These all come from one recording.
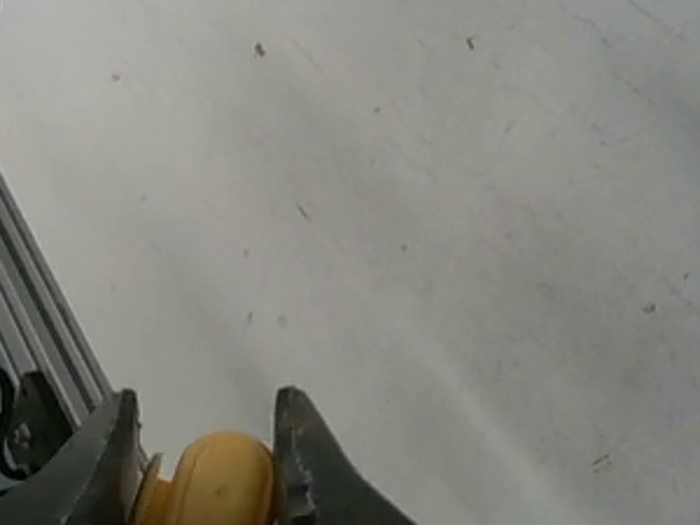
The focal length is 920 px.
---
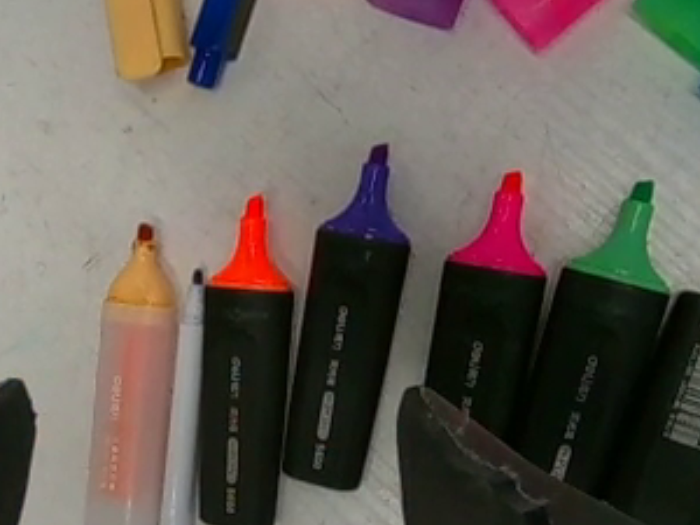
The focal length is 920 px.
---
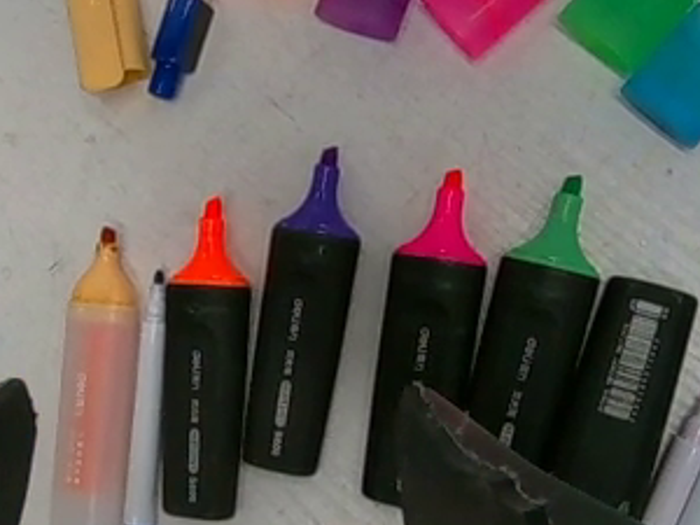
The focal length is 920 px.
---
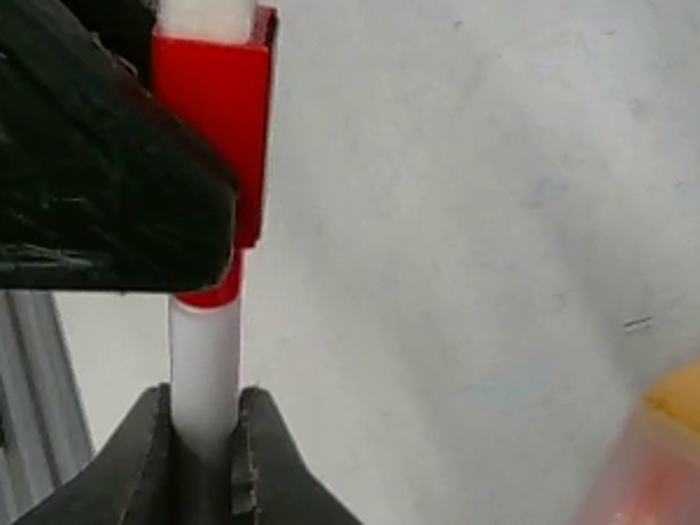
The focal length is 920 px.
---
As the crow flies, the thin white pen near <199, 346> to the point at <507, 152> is 142 millimetres.
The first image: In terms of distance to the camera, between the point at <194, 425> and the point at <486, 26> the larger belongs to the point at <194, 425>.
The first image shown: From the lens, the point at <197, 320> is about 405 millimetres away.
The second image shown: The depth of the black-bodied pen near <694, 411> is 238 millimetres.
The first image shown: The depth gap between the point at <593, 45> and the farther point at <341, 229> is 79 millimetres.
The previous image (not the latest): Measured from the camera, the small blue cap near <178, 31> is 291 millimetres away.
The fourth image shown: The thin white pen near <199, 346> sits 113 millimetres from the camera.
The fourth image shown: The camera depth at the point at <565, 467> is 219 millimetres.
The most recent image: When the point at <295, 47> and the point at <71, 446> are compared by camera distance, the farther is the point at <71, 446>.
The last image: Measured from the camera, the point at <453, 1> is 252 millimetres away.
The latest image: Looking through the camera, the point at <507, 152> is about 237 millimetres away.
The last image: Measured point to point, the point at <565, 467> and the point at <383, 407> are 55 millimetres apart.
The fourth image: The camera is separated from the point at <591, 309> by 219 millimetres.
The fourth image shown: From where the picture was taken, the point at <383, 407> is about 254 millimetres away.
